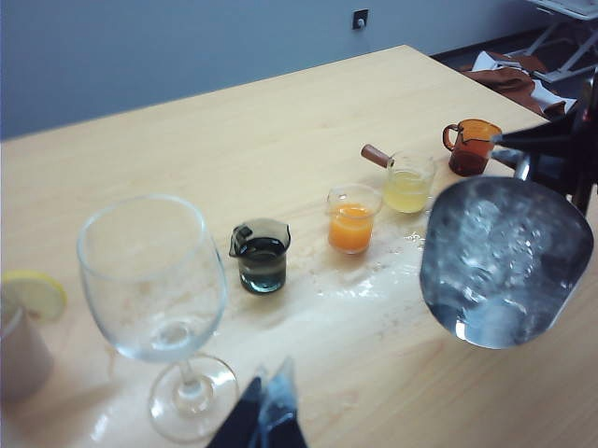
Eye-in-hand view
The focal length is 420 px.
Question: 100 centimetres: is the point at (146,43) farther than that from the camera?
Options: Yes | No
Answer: Yes

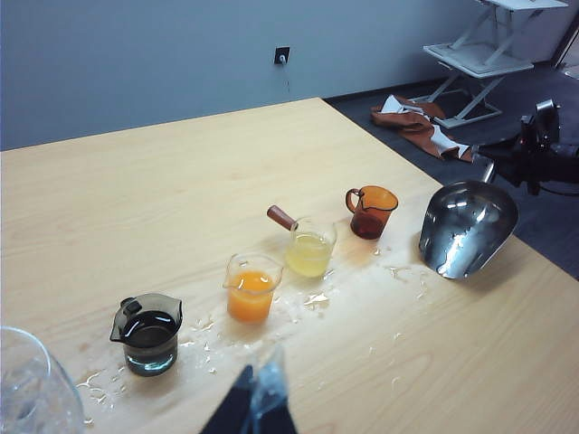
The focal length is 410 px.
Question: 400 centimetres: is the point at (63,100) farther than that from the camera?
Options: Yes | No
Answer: No

